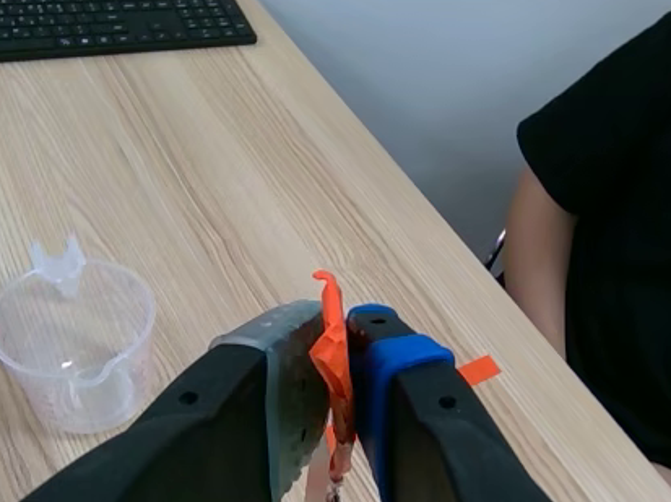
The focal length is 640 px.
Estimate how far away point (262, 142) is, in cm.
65.2
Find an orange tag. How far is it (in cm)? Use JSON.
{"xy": [483, 366], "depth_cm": 54.4}
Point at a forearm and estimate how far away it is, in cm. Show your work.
Location: (538, 247)
Edges: (505, 259), (568, 264)
Size in the image = sqrt((568 - 505)^2 + (264 - 259)^2) = 63 px
Real size ≈ 7.5 cm
Depth = focal length * real size / size in the image = 640 * 7.5 / 63 = 76.2 cm
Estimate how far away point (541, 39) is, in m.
0.862
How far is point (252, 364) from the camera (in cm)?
9.8
